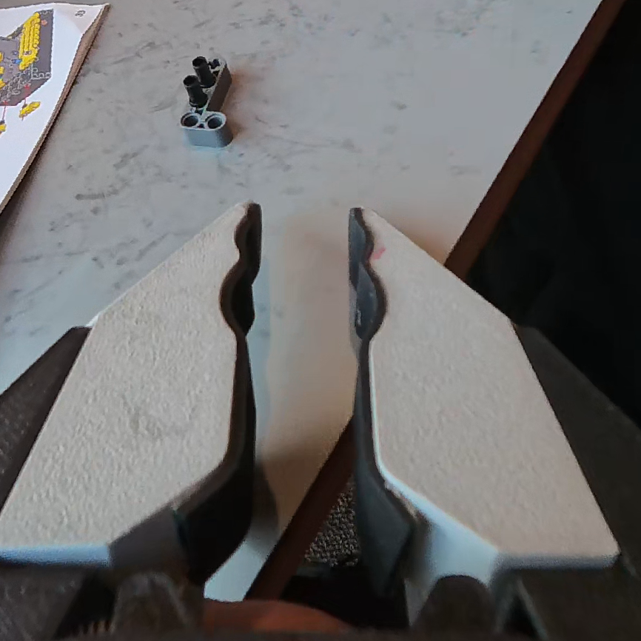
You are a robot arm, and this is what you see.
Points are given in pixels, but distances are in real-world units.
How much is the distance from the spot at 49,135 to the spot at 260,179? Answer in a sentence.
The Euclidean distance from the spot at 49,135 to the spot at 260,179 measures 8.0 cm.
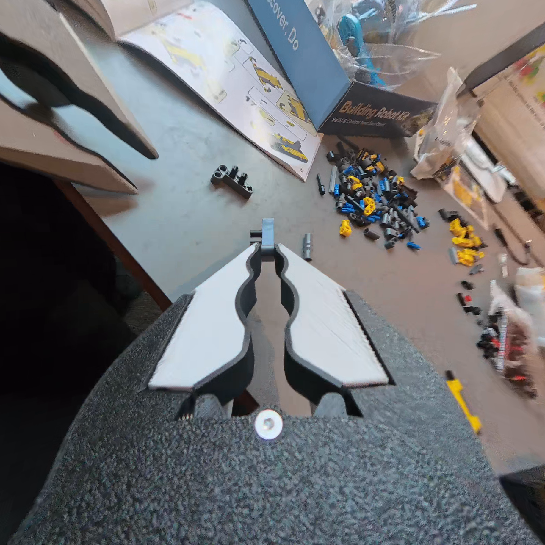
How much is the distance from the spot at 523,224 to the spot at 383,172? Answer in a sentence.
The Euclidean distance from the spot at 523,224 to the spot at 383,172 measures 47.6 cm.
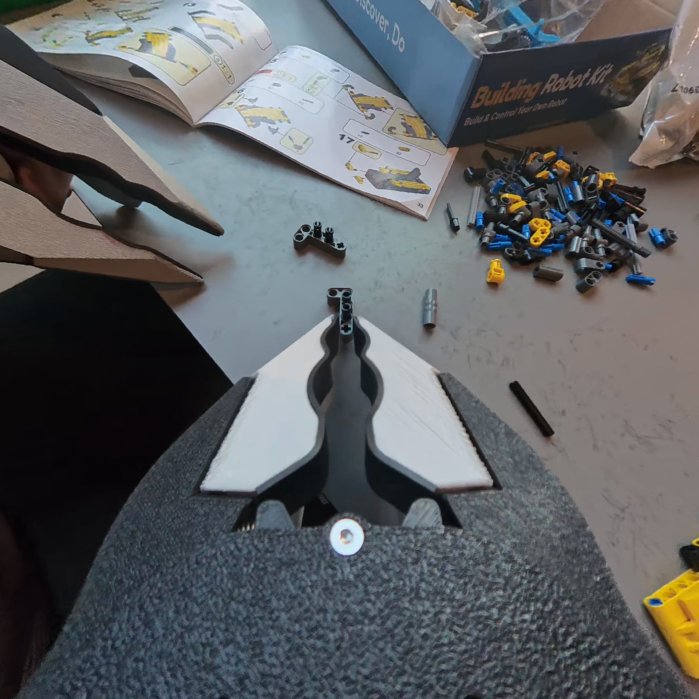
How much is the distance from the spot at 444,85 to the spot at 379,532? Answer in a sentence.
The Euclidean distance from the spot at 444,85 to the spot at 379,532 measures 28.8 cm.
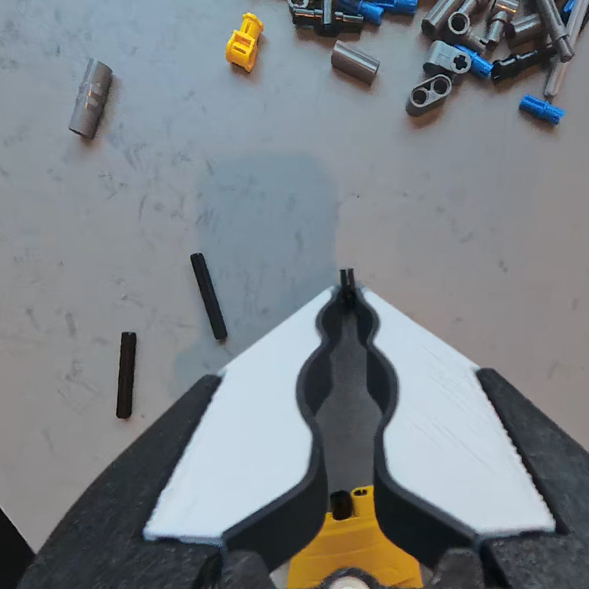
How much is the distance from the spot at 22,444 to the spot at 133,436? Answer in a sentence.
The Euclidean distance from the spot at 22,444 to the spot at 133,436 measures 3.9 cm.
